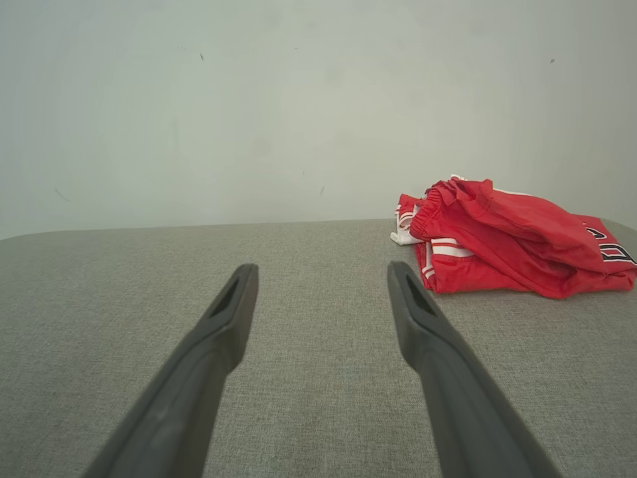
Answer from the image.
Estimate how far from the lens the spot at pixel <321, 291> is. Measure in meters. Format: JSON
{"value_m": 0.298}
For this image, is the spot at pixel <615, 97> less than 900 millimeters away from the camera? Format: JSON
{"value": true}
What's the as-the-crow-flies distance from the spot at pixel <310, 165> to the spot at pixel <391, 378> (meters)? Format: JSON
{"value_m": 0.426}
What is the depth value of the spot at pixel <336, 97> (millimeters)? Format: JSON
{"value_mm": 520}
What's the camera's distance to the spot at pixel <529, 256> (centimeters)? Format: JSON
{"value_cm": 26.1}
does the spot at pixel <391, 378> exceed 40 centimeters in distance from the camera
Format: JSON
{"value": false}
